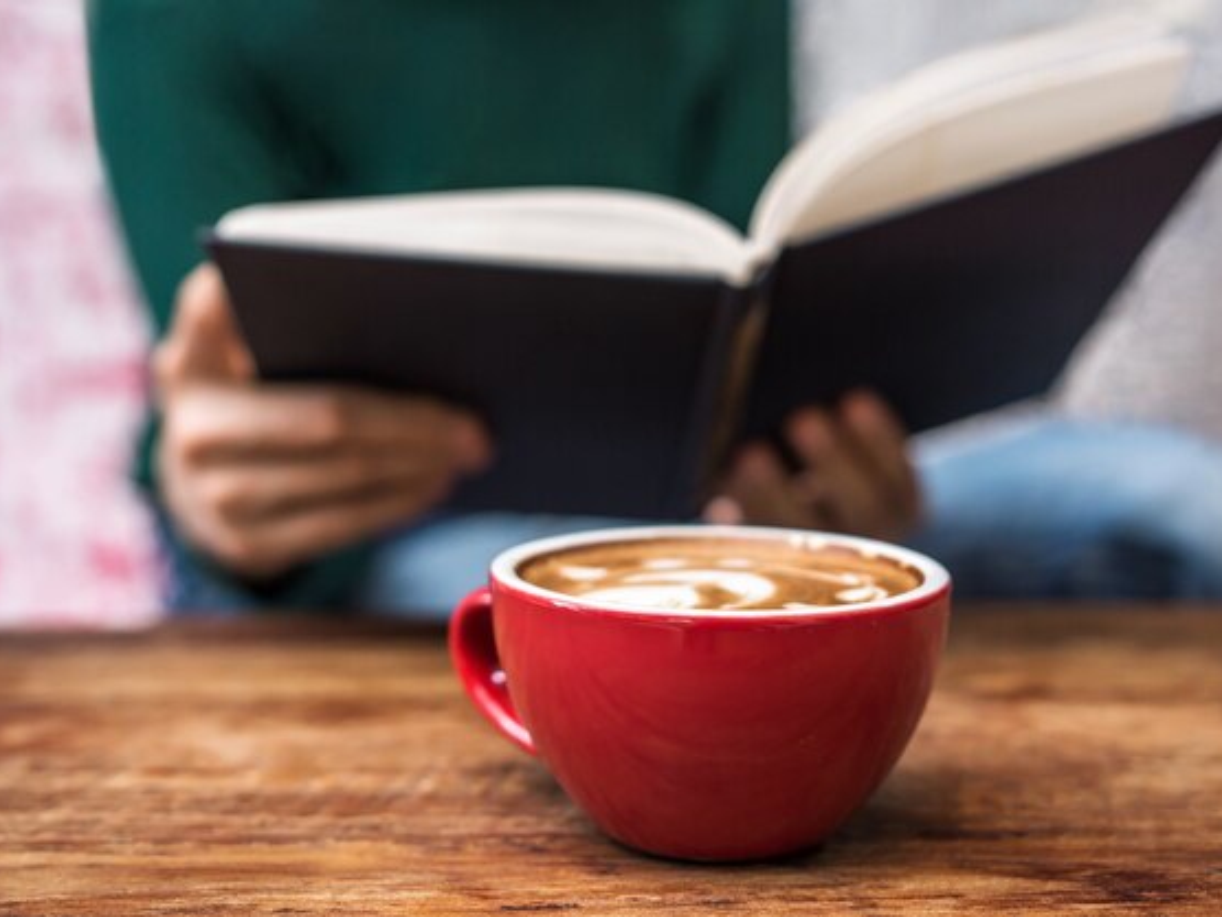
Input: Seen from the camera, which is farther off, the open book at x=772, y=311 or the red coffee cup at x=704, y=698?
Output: Looks like the open book.
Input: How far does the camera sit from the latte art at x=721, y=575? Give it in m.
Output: 0.47 meters from the camera.
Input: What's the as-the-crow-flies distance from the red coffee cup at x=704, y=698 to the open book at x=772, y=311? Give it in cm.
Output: Best guess: 22 centimeters.
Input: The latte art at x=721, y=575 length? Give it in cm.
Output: close to 9 centimeters
